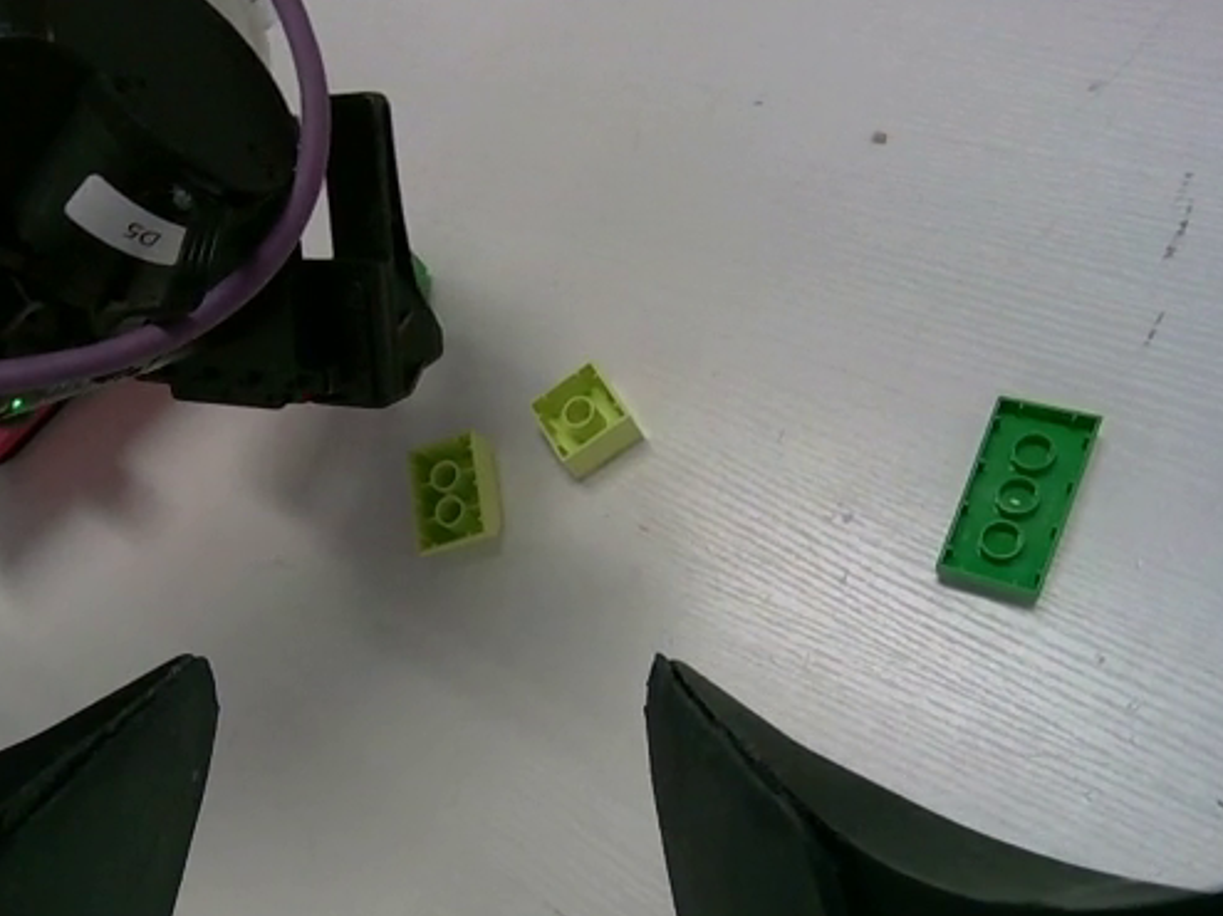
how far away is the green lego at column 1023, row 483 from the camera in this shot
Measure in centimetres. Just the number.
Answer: 32.0
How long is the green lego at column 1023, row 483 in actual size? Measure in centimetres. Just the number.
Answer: 6.6
